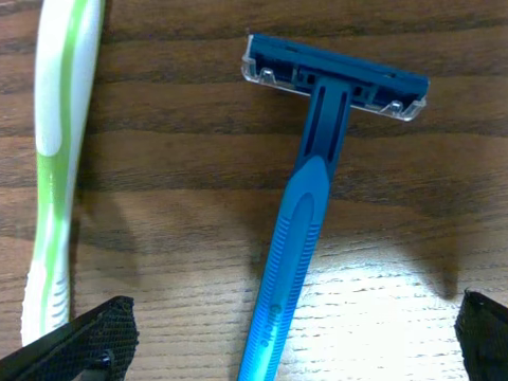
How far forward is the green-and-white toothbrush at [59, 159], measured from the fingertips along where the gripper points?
0.9 cm from the fingertips.
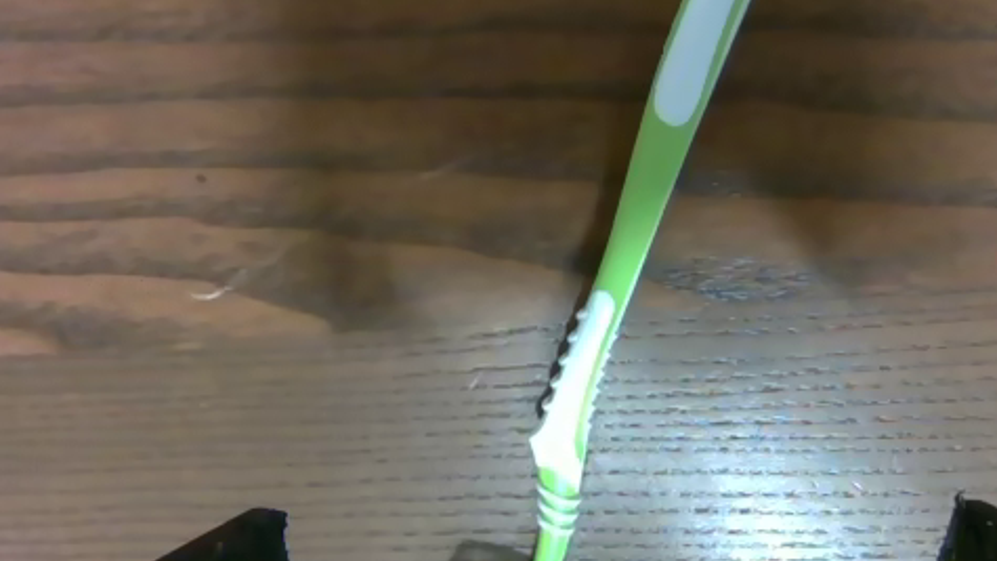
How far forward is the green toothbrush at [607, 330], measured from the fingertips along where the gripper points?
3.9 cm from the fingertips.
